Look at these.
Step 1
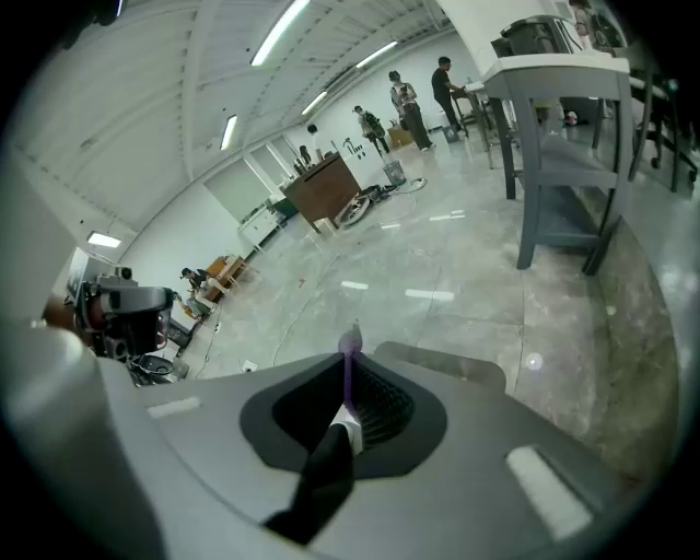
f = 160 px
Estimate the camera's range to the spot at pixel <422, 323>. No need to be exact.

0.7 m

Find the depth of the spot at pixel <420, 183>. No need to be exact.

1.6 m

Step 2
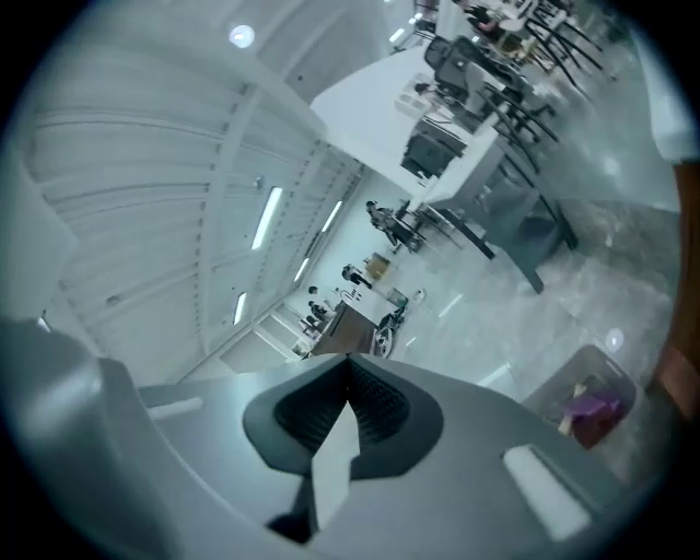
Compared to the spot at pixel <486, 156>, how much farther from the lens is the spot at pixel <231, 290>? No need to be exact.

2.8 m

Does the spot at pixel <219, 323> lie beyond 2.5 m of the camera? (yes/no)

Yes

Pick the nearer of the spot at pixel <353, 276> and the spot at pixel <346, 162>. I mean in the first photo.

The spot at pixel <353, 276>

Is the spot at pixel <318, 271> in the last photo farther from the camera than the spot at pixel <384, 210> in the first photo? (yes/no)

Yes

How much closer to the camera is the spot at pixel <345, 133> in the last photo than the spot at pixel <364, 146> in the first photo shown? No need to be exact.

0.7 m

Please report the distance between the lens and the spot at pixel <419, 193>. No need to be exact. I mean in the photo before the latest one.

1.5 m

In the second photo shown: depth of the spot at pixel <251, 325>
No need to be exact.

5.0 m

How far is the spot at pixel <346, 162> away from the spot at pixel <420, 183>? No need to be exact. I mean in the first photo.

1.7 m

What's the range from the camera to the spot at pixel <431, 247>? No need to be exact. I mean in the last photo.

2.9 m

